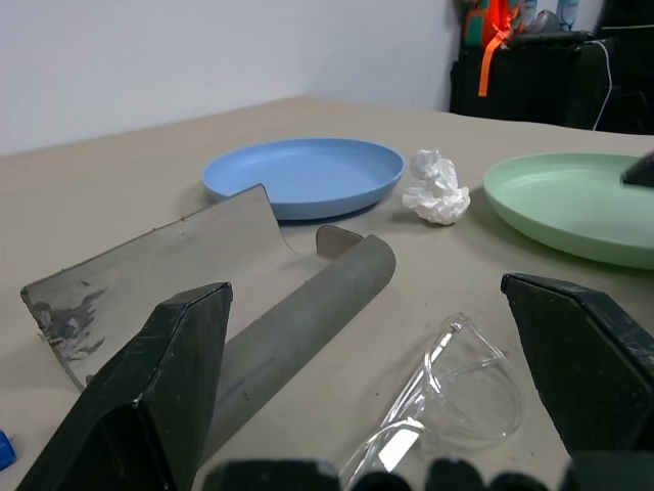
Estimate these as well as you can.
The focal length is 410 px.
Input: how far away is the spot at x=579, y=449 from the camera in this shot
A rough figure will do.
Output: 7cm.
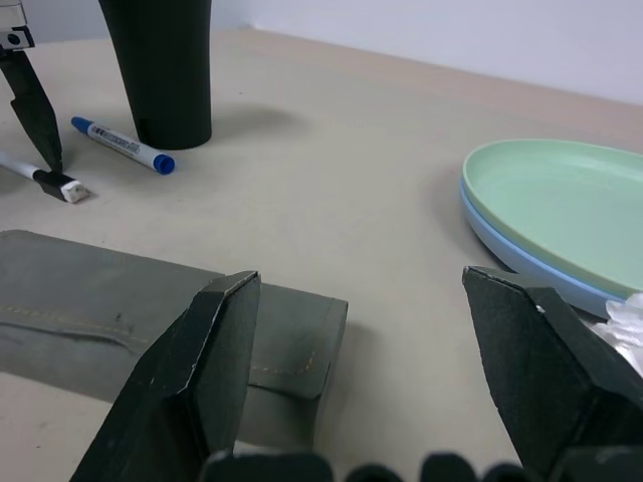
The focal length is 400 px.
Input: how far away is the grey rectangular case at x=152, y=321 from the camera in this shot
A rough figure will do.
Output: 14cm.
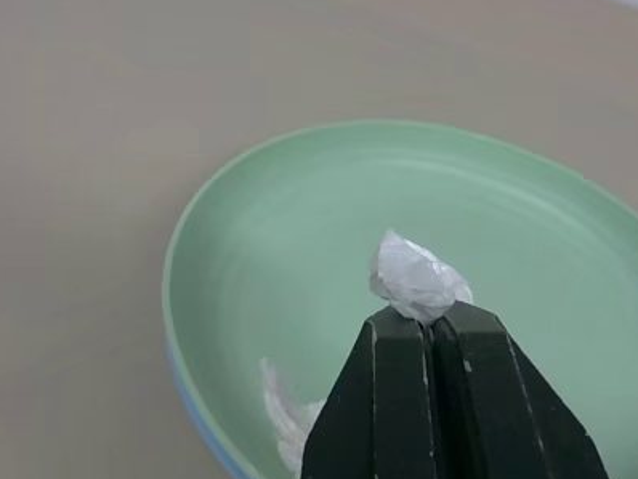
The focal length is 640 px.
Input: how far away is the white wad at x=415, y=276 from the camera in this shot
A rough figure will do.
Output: 9cm.
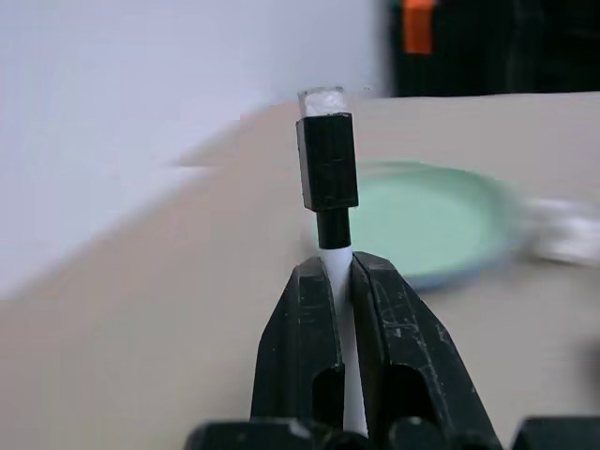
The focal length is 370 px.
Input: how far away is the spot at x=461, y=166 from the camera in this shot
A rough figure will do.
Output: 44cm.
